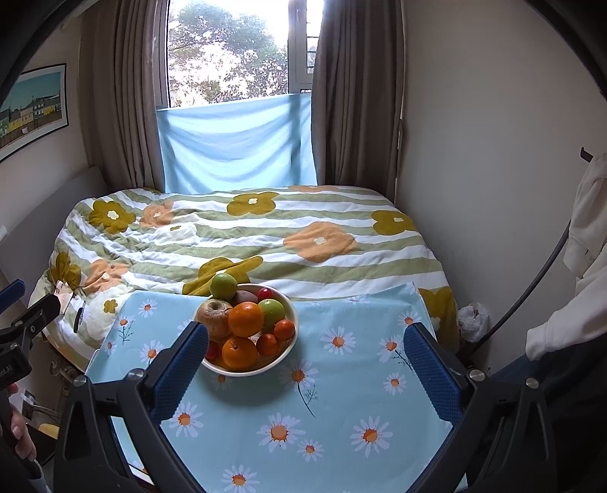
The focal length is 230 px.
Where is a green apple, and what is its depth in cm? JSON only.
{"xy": [224, 286], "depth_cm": 40.5}
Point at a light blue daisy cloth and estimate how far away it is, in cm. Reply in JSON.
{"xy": [342, 416], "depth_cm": 28.8}
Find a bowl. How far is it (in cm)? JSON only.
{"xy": [253, 288], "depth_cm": 45.8}
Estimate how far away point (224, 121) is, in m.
1.292
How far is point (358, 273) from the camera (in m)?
0.790
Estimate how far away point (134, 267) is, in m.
0.841
